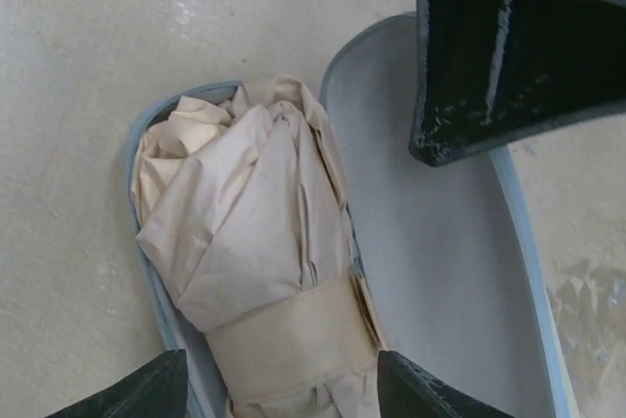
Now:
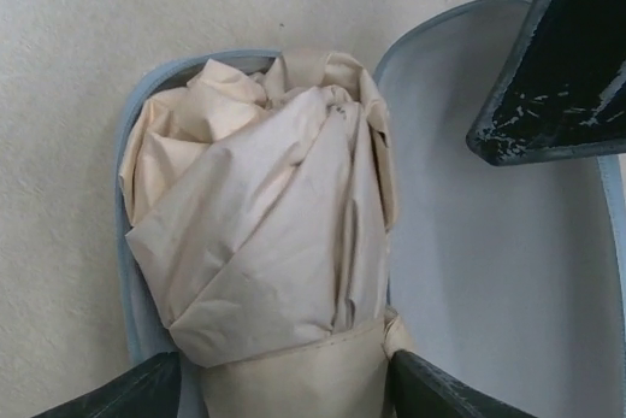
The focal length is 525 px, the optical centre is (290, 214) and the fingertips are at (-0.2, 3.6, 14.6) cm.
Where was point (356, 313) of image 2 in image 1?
[318, 272]
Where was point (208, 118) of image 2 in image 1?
[182, 139]
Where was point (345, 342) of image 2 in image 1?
[313, 296]
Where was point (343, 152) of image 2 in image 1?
[290, 149]
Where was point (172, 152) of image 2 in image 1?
[160, 168]
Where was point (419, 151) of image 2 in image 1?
[379, 155]
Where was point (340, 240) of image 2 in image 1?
[296, 216]
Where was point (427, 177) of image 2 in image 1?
[390, 179]
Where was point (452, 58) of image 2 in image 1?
[384, 65]
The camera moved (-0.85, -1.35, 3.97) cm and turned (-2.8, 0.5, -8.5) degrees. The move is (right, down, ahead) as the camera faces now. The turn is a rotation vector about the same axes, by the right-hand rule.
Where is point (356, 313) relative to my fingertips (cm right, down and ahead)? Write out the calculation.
Same point in image 1: (318, 272)
Lens distortion: small
Corrected for the turn = (318, 272) rotated by (2.8, -0.5, 8.5) degrees = (306, 249)
Disparity in y = 249 - 313 = -64 px
Pixels from centre = 249 - 214 = 35 px
Depth = (focal length * move down - pixels from centre * move ahead) / disparity = (525 * (-1.35) - 35 * 3.97) / (-64) = (-708.75 - 138.95) / (-64) = -847.7 / (-64) = 13.2 cm
Right of the camera = (x - centre x) * depth / focal length = (356 - 290) * 13.2 / 525 = 1.7 cm
Down from the camera = (y - centre y) * depth / focal length = (313 - 214) * 13.2 / 525 = 2.5 cm
From the fingertips = (right, down, depth) - fingertips = (1.7, 2.5, 13.2) - (-0.2, 3.6, 14.6) = (1.9, -1.1, -1.4) cm
Between the fingers? maybe
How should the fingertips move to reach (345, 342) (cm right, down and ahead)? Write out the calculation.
Same point in image 1: (313, 296)
Lens distortion: small
Corrected for the turn = (313, 296) rotated by (2.8, -0.5, 8.5) degrees = (298, 272)
Disparity in y = 272 - 342 = -70 px
Pixels from centre = 272 - 214 = 58 px
Depth = (focal length * move down - pixels from centre * move ahead) / disparity = (525 * (-1.35) - 58 * 3.97) / (-70) = (-708.75 - 230.26) / (-70) = -939.01 / (-70) = 13.4 cm
Right of the camera = (x - centre x) * depth / focal length = (345 - 290) * 13.4 / 525 = 1.4 cm
Down from the camera = (y - centre y) * depth / focal length = (342 - 214) * 13.4 / 525 = 3.3 cm
From the fingertips = (right, down, depth) - fingertips = (1.4, 3.3, 13.4) - (-0.2, 3.6, 14.6) = (1.6, -0.3, -1.2) cm
Between the fingers? maybe
